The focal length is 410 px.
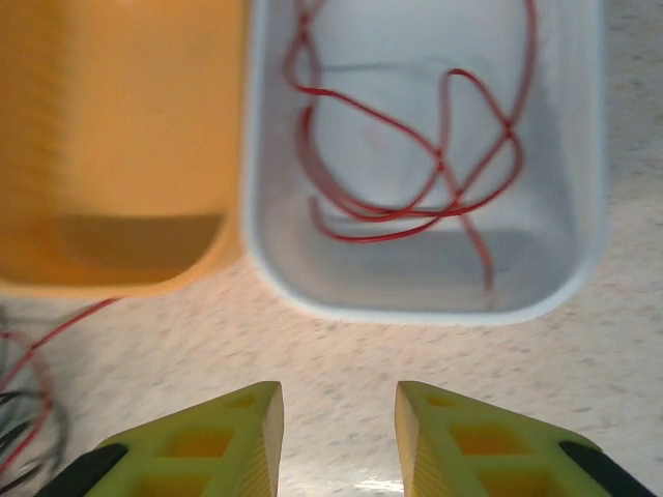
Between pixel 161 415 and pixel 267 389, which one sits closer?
pixel 267 389

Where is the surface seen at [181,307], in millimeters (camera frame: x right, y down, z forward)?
(-97, 35, 260)

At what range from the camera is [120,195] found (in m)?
0.269

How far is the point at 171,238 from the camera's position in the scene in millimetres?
262

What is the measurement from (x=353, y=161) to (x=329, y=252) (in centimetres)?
5.9

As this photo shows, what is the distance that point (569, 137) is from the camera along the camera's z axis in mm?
198

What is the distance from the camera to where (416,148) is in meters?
0.249

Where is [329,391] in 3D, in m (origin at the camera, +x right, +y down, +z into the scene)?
(-0.002, 0.084, 0.244)

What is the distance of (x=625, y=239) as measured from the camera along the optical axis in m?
0.232

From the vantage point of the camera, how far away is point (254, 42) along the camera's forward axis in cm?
20.2

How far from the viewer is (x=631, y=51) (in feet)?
0.797

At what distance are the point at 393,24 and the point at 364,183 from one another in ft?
0.350

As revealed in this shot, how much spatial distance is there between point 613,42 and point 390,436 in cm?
27.3

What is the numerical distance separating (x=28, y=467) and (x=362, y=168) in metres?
0.289

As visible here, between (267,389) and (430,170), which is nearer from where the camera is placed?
(267,389)

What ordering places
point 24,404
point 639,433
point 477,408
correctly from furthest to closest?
point 24,404, point 639,433, point 477,408

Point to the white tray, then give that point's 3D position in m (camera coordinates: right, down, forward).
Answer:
[580, 259], at (0.107, 0.003, 0.174)

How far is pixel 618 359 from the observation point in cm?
22.6
